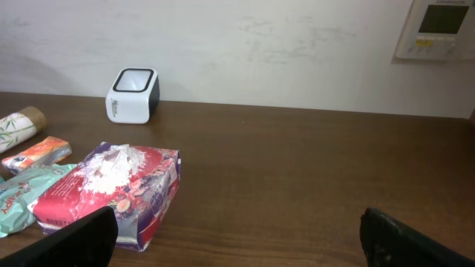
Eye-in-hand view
lateral move to align with the pale green toilet tissue pack at (22, 189): Left by 26 centimeters
forward distance from the jaw tips along the gripper's pointing direction to the pale green toilet tissue pack at (22, 189): 16 centimeters
